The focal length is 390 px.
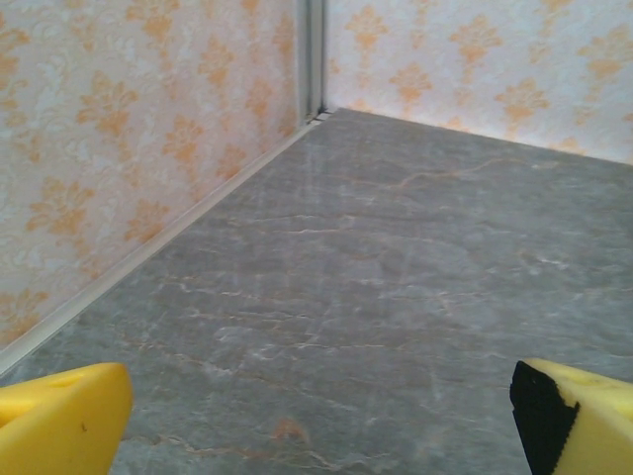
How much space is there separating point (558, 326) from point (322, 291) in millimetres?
162

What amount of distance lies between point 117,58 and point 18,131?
0.323ft

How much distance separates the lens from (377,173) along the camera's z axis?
41.8 centimetres

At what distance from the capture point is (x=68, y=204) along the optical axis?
1.038 ft

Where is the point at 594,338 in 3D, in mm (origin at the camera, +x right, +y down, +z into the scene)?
(186, 66, 253)

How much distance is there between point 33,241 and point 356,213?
0.267 meters

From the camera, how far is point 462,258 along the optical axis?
31.4cm

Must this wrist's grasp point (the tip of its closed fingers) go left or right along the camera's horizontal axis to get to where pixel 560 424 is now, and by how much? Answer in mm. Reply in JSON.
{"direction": "right", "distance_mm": 47}

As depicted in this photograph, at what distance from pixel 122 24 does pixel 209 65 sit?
109 millimetres

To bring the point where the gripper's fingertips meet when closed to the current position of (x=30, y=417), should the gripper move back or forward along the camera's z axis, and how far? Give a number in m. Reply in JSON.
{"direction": "back", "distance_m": 0.026}

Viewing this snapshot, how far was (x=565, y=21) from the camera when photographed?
42.3cm

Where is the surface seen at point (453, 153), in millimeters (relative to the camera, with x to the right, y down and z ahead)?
(166, -99, 453)

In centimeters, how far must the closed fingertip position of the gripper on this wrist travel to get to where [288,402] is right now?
14.3

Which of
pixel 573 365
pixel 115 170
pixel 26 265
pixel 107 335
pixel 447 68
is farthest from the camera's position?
pixel 447 68

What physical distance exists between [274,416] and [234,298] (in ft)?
0.310

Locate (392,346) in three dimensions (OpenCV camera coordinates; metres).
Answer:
(0.052, 0.070, 0.250)

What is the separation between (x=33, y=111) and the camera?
272 mm

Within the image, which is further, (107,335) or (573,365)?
(107,335)

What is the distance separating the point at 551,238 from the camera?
33.2 centimetres

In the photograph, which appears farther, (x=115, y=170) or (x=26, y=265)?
(x=115, y=170)

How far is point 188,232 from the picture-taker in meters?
0.344

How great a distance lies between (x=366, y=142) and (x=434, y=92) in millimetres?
141

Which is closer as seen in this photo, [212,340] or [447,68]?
[212,340]

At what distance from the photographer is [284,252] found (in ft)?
1.054

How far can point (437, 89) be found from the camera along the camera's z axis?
525mm

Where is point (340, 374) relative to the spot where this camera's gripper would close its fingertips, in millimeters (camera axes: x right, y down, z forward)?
(16, 48, 142)

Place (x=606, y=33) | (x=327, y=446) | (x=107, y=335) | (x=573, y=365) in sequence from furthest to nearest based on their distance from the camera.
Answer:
(x=606, y=33) → (x=107, y=335) → (x=573, y=365) → (x=327, y=446)
